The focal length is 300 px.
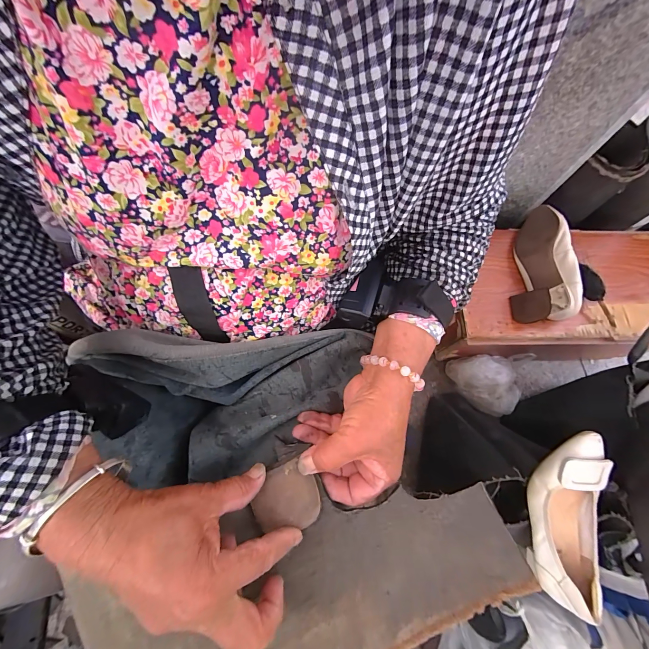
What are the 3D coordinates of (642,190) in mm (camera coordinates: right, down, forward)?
(669, -282, 626)

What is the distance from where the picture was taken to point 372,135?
0.531 feet

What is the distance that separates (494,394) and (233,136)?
0.675 m

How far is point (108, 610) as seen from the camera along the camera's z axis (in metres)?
0.231

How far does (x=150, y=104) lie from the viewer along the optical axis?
0.147m

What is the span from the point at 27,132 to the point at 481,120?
0.887 feet

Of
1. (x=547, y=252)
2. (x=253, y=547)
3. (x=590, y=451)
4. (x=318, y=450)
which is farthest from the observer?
(x=547, y=252)

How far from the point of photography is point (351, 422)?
232 millimetres

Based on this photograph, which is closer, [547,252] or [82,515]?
[82,515]

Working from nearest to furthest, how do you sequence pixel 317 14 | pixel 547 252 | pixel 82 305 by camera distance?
1. pixel 317 14
2. pixel 82 305
3. pixel 547 252

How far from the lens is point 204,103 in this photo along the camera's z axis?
0.153 metres

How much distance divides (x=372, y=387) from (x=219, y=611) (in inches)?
6.79

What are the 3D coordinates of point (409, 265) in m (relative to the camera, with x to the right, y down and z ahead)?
(0.081, -0.056, 0.283)

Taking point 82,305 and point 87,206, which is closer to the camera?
point 87,206

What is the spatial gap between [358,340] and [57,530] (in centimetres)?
24.2

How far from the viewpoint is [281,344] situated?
27.4cm

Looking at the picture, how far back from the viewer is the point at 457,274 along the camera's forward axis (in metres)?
0.274

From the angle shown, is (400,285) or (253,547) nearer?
(253,547)

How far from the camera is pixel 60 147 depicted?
0.161 metres

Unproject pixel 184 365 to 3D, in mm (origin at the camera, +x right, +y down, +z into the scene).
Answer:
(-122, 36, 259)

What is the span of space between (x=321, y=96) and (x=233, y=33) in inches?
1.77

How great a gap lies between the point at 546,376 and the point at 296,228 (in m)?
0.800

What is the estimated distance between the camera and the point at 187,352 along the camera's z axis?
0.858 ft
